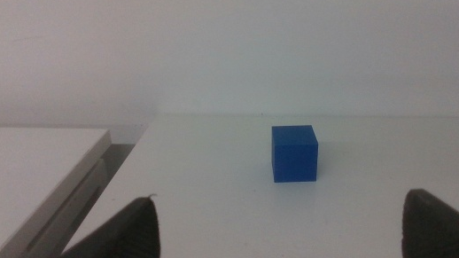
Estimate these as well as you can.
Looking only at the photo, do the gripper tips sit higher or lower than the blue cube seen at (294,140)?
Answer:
lower
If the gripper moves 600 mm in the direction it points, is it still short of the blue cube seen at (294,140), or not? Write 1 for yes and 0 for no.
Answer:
0
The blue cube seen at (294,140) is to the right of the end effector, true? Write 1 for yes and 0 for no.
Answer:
1
